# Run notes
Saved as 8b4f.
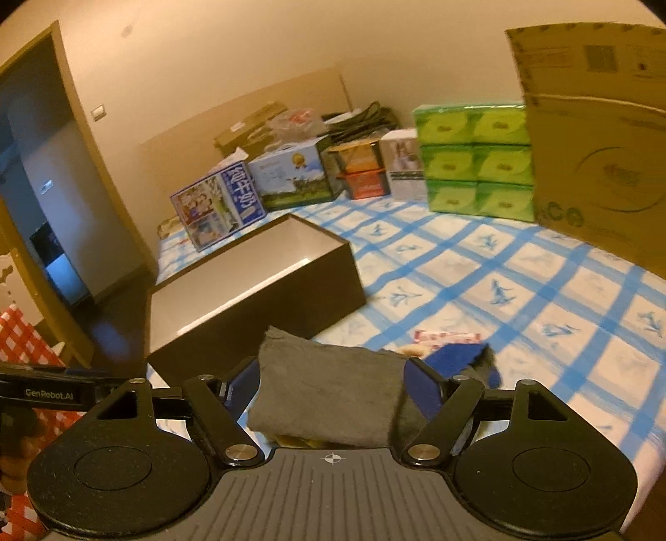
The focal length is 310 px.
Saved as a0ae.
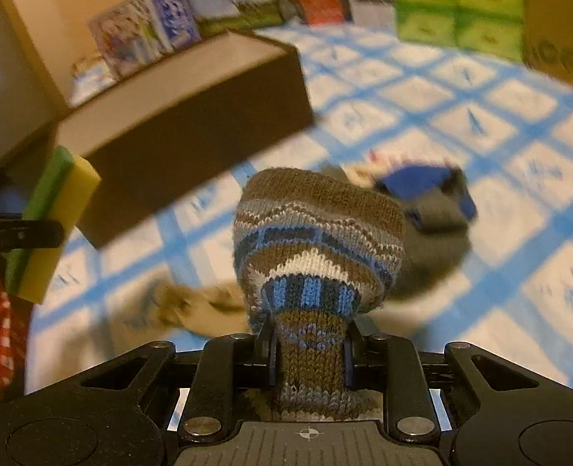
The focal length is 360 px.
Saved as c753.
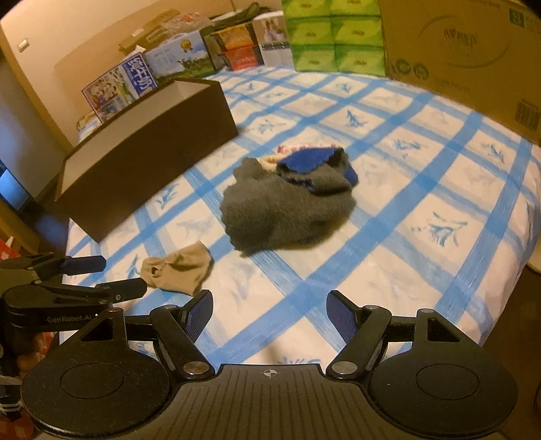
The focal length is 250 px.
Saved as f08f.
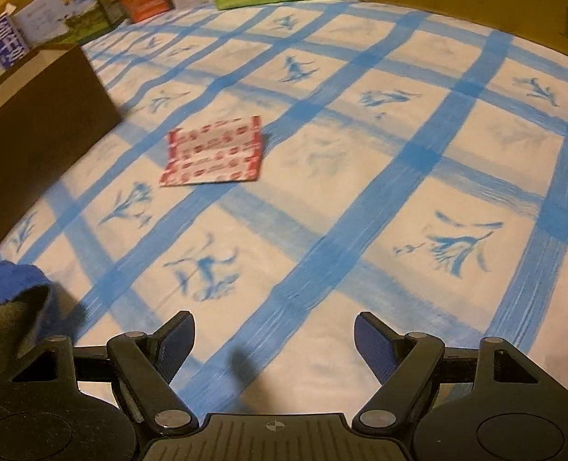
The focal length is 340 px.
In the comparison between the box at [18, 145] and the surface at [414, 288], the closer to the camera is the surface at [414, 288].
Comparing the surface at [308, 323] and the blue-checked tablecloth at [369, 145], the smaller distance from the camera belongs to the surface at [308, 323].
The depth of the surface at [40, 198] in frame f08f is 34.3 centimetres.
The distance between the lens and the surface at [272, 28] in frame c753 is 57.6 centimetres.
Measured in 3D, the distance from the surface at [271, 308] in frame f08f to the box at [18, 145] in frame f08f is 33.0 centimetres.
